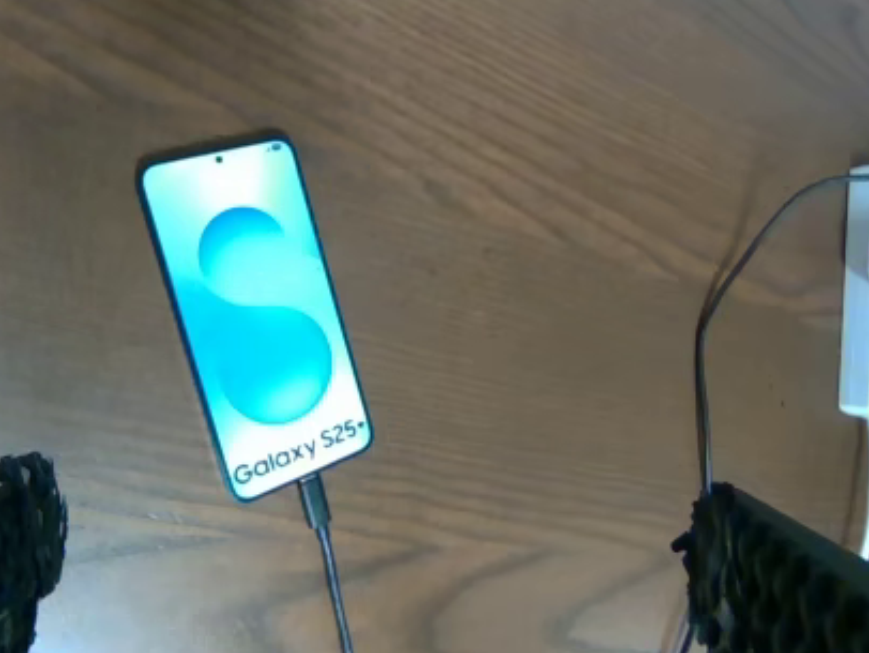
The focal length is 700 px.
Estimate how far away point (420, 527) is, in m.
0.362
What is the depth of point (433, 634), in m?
0.362
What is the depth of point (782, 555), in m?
0.079
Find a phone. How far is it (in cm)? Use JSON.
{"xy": [221, 187], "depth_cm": 31.1}
